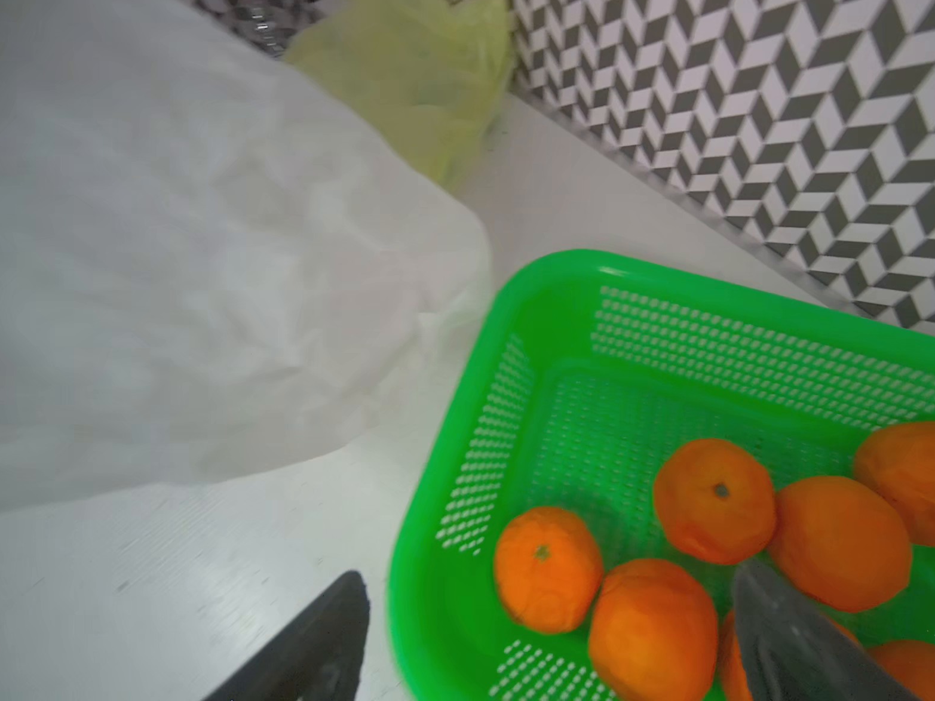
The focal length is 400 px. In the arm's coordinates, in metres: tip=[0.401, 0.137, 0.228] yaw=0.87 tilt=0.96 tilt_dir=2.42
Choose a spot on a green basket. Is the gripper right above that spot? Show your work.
Green basket: pixel (628, 359)
Where the gripper would land: (514, 588)
Error right in the image ≈ 0.090 m
Error up in the image ≈ 0.157 m
Image right, in the arm's axes = (cos(yaw), sin(yaw)) = (cos(0.87), sin(0.87)) = (0.645, 0.764)
Image up, in the arm's axes = (-sin(yaw), cos(yaw)) = (-0.764, 0.645)
Move = error right × image right + error up × image up = 0.090 × (0.645, 0.764) + 0.157 × (-0.764, 0.645) = (-0.062, 0.170) m
New position = tip + move = (0.401, 0.137) + (-0.062, 0.170) = (0.339, 0.307) m
Distance to move = √((-0.062)² + 0.170²) = 0.181 m
Lined up (within 0.02 m)? 0.181 ≥ 0.02, so no
